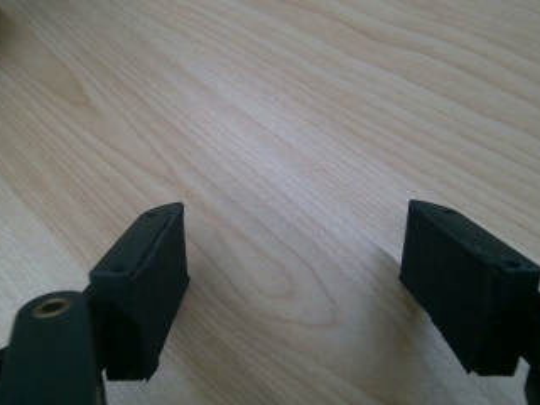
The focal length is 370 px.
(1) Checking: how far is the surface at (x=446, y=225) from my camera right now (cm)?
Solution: 7.7 cm
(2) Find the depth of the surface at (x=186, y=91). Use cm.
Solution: 14.9 cm
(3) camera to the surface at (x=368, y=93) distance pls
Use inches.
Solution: 5.9 in
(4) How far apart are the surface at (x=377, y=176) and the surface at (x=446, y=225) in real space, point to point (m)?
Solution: 0.055 m
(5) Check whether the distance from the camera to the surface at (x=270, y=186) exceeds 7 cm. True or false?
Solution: True
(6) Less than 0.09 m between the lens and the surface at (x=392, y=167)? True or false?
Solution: False
